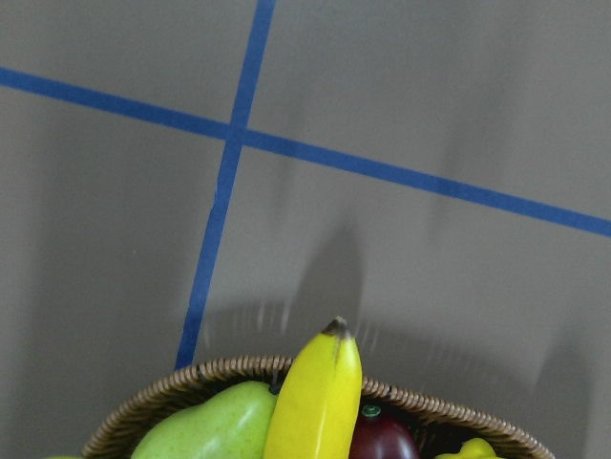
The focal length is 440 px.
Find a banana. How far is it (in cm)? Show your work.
Position in the image: (315, 415)
Endpoints: (283, 383), (359, 400)
Apparent size = sqrt((359 - 283)^2 + (400 - 383)^2) = 78 px
Real size ≈ 3.7 cm
Depth = focal length * real size / apparent size = 440 * 3.7 / 78 = 20.9 cm
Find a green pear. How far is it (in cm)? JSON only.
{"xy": [225, 427], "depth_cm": 22.3}
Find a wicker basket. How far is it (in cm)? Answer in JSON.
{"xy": [442, 425], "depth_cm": 26.5}
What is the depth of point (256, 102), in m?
0.26
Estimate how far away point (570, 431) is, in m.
0.30
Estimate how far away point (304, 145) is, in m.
0.26
